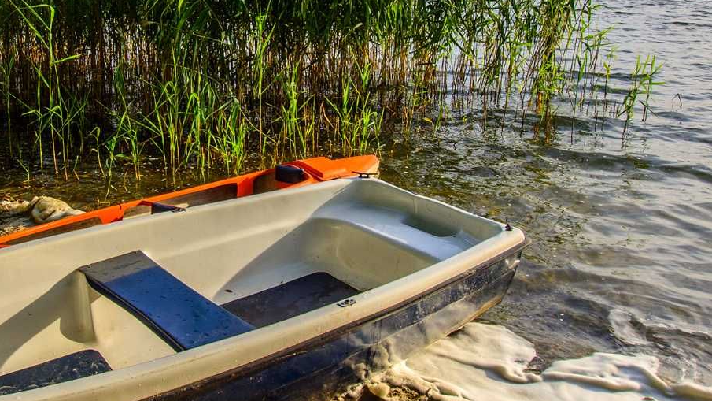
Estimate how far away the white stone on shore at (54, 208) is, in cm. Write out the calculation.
Endpoints: (33, 221), (82, 210)
Real span ≈ 35.6 cm
Span in the image = √((82 − 33)² + (221 − 210)²) = 50 px
Focal length ≈ 720 px
Distance from the camera = focal length × real span / span in the image = 720 × 35.6 / 50 = 512.6 cm
